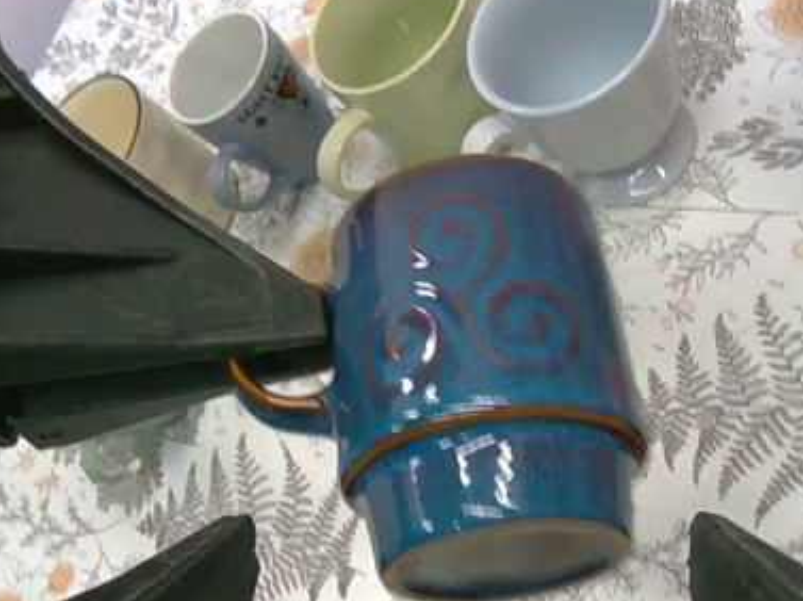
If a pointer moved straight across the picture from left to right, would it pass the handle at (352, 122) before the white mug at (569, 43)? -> yes
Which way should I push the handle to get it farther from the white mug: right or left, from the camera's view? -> left
